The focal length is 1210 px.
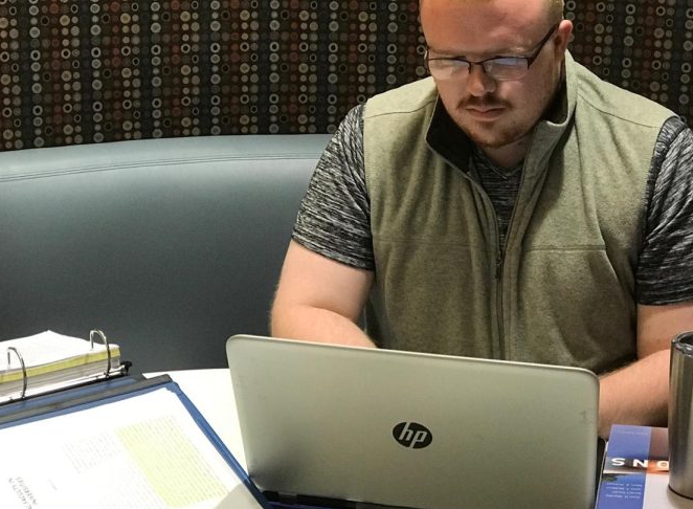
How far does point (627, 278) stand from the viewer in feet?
5.63

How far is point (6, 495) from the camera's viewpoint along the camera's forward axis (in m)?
1.27

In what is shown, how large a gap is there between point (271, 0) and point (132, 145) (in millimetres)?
436

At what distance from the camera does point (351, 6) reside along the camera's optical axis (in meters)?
2.58

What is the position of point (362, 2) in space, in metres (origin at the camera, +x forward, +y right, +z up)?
(2.58, 0.03, 0.54)

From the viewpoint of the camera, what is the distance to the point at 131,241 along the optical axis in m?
2.33

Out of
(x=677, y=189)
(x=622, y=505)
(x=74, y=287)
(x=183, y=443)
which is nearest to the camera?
(x=622, y=505)

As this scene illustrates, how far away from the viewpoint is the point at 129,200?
7.61ft

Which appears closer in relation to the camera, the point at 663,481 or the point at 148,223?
the point at 663,481

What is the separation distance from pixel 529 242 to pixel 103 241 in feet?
3.09

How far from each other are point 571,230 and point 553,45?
261 millimetres

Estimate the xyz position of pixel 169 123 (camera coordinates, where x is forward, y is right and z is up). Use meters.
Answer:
(2.58, -0.38, 0.28)

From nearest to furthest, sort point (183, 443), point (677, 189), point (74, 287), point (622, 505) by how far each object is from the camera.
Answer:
1. point (622, 505)
2. point (183, 443)
3. point (677, 189)
4. point (74, 287)

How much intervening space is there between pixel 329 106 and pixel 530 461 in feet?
5.16

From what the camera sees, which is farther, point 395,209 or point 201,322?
point 201,322

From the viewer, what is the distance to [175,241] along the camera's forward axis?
2.36m

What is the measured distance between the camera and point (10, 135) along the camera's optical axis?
245 cm

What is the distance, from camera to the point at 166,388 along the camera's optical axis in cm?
153

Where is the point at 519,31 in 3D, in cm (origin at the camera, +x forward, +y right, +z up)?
(161, 23, 30)

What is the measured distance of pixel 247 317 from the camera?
2.43 metres

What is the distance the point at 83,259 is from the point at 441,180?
2.80 feet

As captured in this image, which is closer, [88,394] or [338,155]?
[88,394]

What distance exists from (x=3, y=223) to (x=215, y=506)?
1120mm
